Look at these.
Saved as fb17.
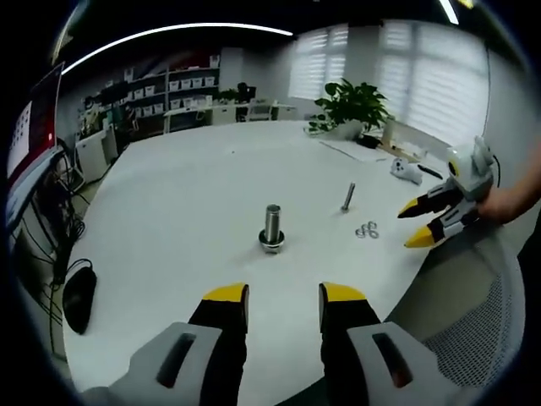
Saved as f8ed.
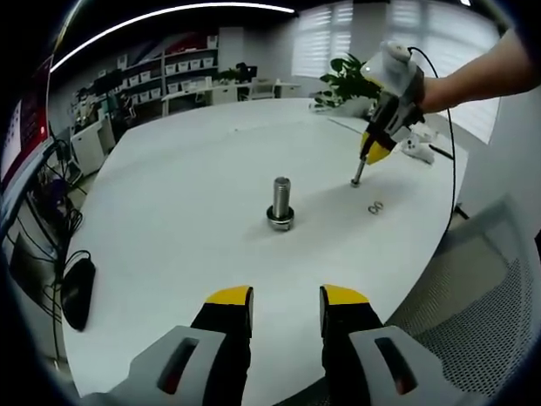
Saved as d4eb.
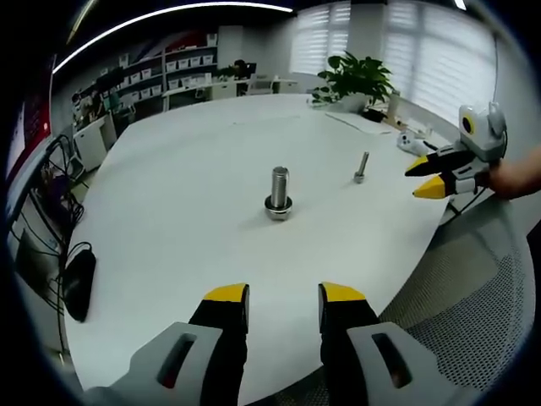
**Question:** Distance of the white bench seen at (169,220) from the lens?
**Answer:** Around 22.4 cm.

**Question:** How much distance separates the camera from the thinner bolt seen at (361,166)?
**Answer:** Around 30.4 cm.

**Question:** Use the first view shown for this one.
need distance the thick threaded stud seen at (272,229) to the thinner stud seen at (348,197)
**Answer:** Around 17.5 cm.

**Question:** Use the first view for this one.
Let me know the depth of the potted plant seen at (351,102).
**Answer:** Around 77.9 cm.

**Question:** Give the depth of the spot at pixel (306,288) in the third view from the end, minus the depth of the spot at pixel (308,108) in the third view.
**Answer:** -56.9 cm.

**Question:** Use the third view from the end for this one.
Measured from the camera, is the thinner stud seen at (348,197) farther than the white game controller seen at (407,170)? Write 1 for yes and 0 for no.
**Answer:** 0

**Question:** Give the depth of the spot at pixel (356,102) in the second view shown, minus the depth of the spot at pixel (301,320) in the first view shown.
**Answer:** 60.2 cm.

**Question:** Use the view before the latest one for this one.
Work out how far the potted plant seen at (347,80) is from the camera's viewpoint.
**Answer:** Around 72.5 cm.

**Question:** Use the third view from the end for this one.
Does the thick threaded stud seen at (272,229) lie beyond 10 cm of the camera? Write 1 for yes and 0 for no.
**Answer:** 1

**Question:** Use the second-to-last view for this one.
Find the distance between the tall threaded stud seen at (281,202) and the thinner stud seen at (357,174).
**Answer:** Around 17.9 cm.

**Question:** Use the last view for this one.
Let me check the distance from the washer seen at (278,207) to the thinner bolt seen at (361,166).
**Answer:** Around 18.6 cm.

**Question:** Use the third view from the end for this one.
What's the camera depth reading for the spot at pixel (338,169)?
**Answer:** Around 51.9 cm.

